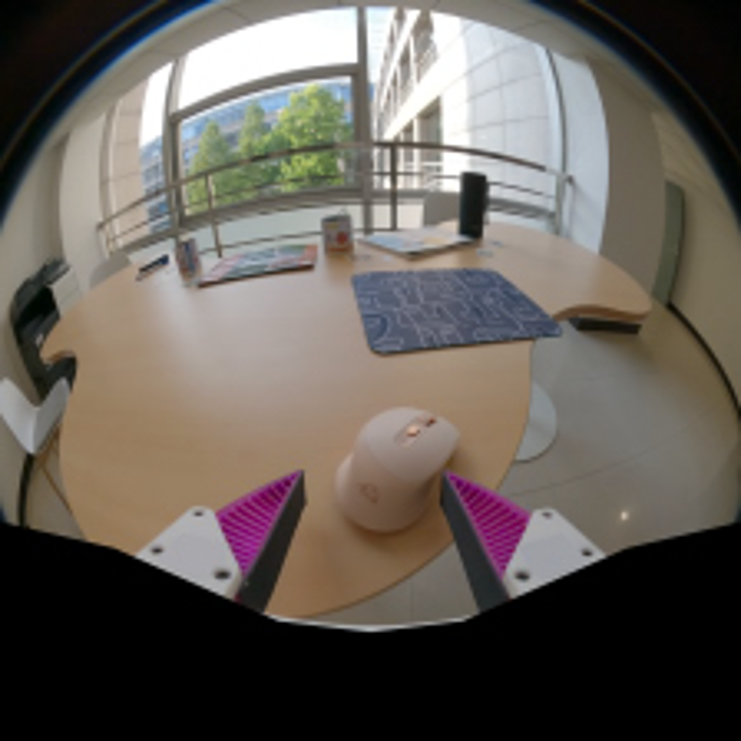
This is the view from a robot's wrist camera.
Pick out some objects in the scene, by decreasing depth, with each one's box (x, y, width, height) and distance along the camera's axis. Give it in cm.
1. white chair: [423, 192, 37, 33], 135.7 cm
2. white chair: [516, 380, 43, 83], 115.9 cm
3. black cylindrical speaker: [460, 172, 30, 66], 68.6 cm
4. magazine: [357, 228, 119, 30], 66.2 cm
5. magazine: [198, 245, 120, 43], 63.7 cm
6. small can: [175, 238, 27, 46], 63.0 cm
7. small can: [321, 212, 33, 39], 60.0 cm
8. dark blue mouse pad: [354, 268, 208, 86], 42.1 cm
9. beige computer mouse: [334, 407, 126, 126], 17.1 cm

